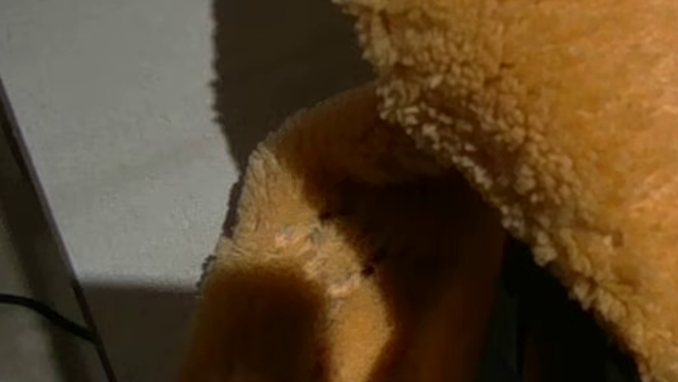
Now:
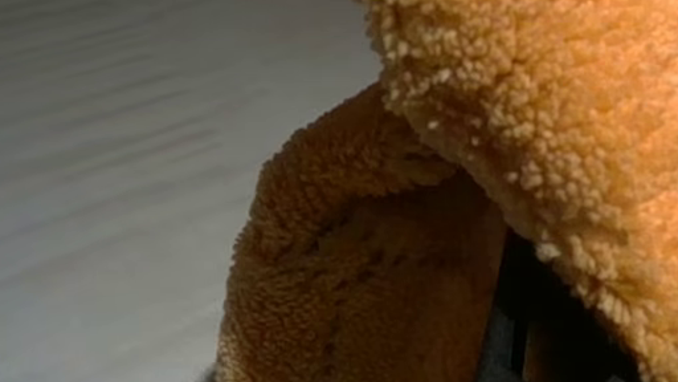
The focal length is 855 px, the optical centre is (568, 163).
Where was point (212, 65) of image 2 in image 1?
out of view
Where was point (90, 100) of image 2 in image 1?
out of view
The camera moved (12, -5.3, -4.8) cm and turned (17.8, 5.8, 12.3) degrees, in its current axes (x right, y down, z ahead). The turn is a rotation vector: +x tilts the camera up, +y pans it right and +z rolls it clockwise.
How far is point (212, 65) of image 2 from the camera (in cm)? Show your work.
Match in image 1: out of view, so can't triangulate
Depth by eye ≈ 29.9 cm
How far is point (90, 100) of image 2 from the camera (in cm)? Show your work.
Match in image 1: out of view, so can't triangulate
Depth by eye ≈ 27.6 cm
